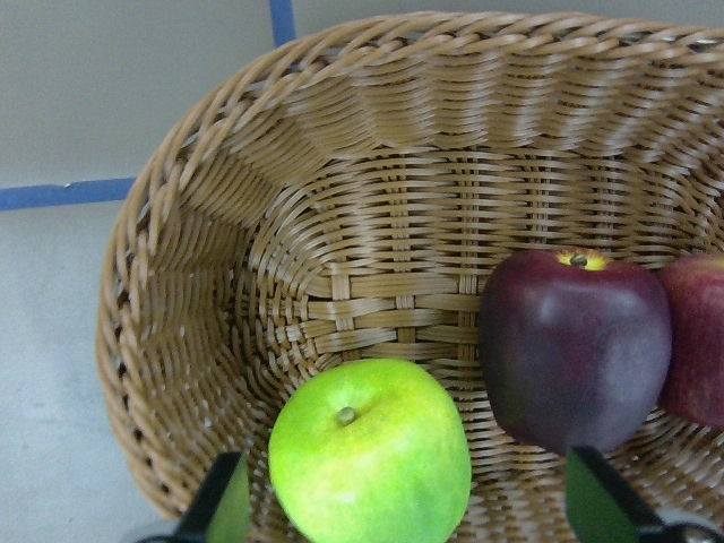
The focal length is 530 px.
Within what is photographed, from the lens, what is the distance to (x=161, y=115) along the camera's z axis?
239mm

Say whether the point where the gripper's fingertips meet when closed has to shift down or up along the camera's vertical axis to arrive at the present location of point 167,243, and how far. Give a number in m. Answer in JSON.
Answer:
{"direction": "up", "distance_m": 0.068}

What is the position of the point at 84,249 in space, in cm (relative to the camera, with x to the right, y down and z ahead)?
(-13.2, -1.0, 24.7)

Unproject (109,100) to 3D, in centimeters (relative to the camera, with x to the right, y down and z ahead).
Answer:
(-11.4, -7.7, 23.6)

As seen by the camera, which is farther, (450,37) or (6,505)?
(6,505)

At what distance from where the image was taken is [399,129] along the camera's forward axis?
0.231m

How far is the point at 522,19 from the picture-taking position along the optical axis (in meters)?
0.188

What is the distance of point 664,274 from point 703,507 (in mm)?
117

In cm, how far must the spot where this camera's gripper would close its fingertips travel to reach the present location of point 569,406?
8.7

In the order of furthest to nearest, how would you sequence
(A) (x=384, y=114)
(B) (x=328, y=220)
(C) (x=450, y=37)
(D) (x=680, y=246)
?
(D) (x=680, y=246)
(B) (x=328, y=220)
(A) (x=384, y=114)
(C) (x=450, y=37)

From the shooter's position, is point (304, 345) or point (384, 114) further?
point (304, 345)

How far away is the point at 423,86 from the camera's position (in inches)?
8.14

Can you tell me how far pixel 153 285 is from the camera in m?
0.197

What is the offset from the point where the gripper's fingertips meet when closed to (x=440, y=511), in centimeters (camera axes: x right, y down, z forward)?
(1.7, 3.2, 3.7)

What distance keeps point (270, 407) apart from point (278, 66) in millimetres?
161

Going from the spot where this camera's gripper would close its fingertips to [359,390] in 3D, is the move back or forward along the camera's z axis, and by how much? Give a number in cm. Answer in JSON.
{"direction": "forward", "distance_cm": 5.1}

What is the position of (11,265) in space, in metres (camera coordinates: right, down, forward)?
(-0.165, -0.003, 0.246)

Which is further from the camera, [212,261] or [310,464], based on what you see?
[212,261]

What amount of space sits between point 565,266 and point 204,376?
16.4cm

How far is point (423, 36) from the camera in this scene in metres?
0.186

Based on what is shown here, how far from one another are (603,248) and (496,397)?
9.5cm

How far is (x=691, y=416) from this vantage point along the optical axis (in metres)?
0.226

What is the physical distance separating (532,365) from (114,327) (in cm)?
16.2

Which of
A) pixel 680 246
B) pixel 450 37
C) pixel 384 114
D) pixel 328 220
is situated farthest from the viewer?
pixel 680 246

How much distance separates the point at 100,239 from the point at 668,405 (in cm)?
27.1

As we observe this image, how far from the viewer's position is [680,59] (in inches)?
7.66

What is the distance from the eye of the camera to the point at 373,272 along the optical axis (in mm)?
254
